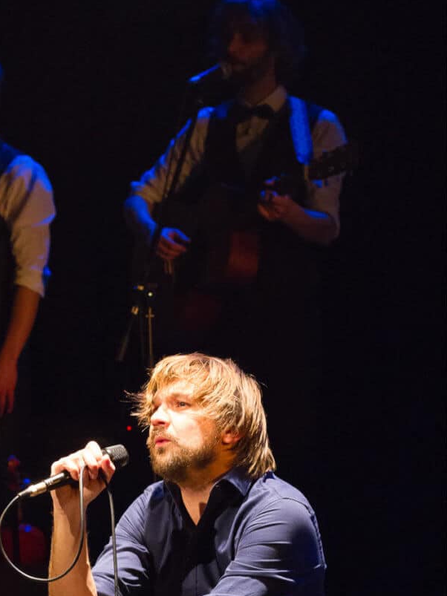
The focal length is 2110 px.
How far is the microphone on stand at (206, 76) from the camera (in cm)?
963.3
